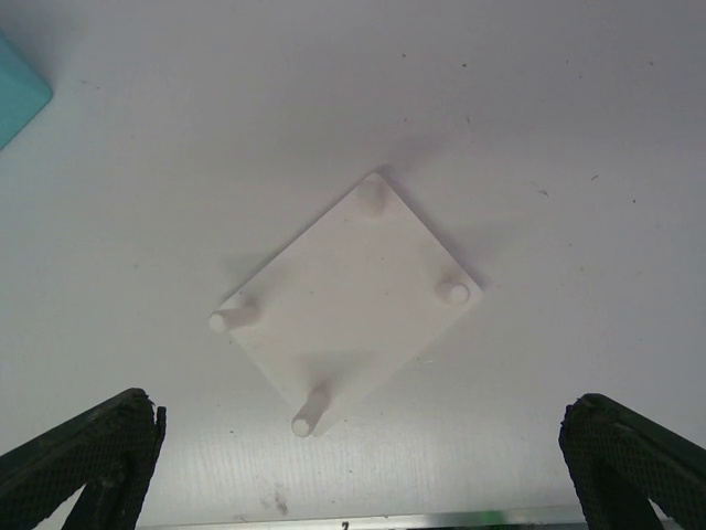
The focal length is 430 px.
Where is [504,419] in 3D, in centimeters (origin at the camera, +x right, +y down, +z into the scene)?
(10.7, 10.9, 30.8)

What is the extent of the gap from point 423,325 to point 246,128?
0.202 metres

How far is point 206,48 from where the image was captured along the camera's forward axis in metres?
0.343

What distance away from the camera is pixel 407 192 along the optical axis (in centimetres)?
32.2

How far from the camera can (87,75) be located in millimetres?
350

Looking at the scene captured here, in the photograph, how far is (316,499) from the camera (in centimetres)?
31.7

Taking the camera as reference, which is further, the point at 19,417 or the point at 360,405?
the point at 19,417

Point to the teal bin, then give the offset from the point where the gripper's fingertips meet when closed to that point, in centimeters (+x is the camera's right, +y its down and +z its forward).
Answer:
[17,94], offset (-26.4, -16.7, 23.7)

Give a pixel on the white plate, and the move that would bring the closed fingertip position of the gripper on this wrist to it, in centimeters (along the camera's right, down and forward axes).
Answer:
[348, 304], offset (-0.5, -0.6, 21.7)

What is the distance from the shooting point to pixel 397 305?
310 mm

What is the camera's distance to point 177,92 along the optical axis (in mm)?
342

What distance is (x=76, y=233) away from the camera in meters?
0.343

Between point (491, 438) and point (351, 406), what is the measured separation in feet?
0.338

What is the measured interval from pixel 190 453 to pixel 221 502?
1.72 inches

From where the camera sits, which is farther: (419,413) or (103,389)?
(103,389)

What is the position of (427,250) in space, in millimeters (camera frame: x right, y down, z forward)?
(52, -12, 309)

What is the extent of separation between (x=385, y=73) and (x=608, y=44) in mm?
166

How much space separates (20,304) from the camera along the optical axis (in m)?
0.344
